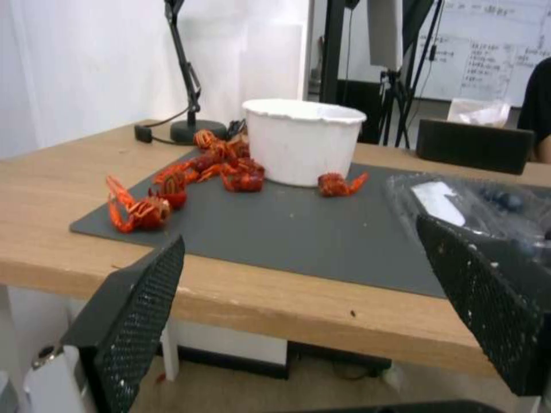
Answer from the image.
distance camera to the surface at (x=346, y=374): 119.2 cm.
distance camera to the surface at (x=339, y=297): 25.5 cm.
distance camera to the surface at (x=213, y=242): 31.5 cm.
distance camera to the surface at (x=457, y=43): 229.5 cm.
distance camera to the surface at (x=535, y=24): 219.4 cm.
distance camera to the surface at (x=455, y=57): 233.0 cm.
